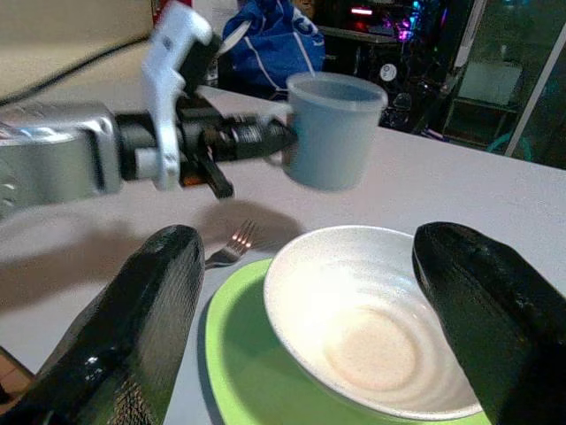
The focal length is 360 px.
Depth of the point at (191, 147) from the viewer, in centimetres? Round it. 26 centimeters.
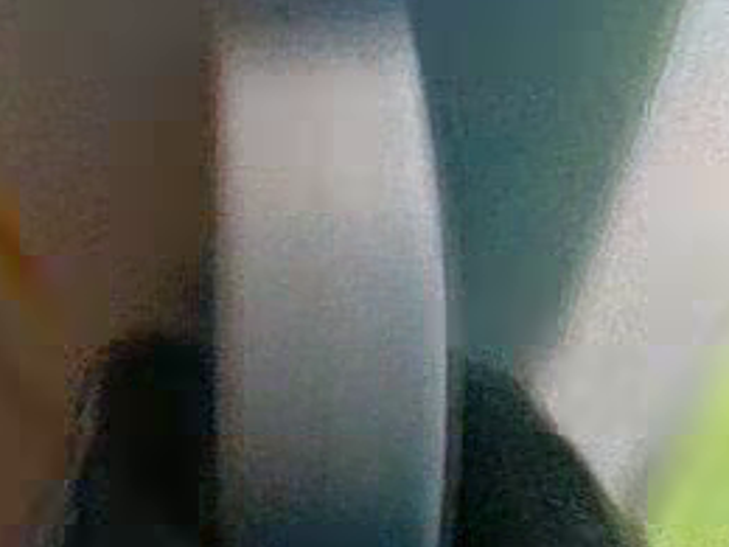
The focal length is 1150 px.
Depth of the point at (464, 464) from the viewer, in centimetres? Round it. 7 centimeters.
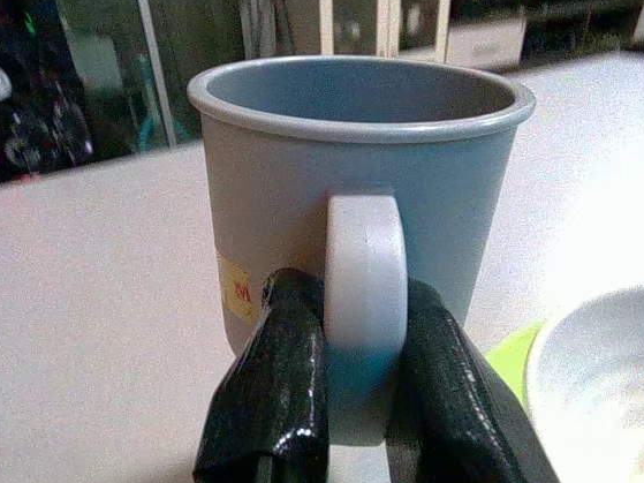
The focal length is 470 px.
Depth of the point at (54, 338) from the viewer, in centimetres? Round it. 29 centimeters.
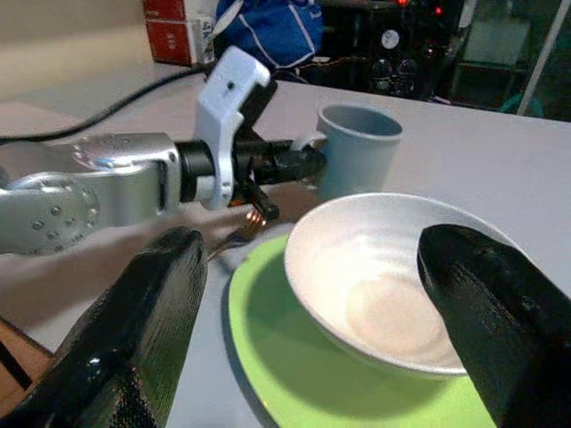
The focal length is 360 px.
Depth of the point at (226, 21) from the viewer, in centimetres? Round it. 93 centimeters.
